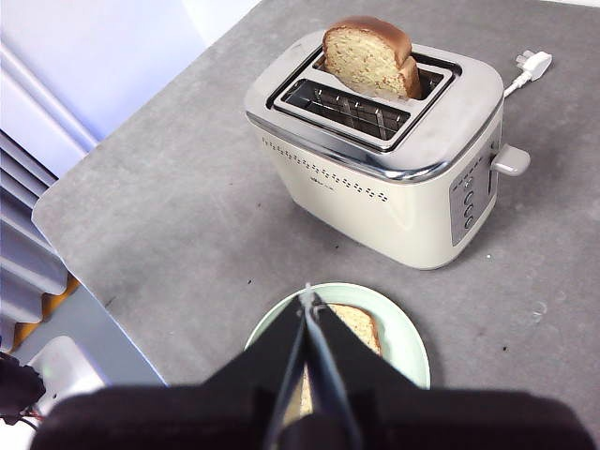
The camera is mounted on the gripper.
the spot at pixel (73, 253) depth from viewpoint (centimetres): 68
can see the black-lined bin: No.
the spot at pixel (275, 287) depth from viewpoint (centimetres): 53
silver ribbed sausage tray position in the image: Not in view.
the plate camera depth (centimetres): 44
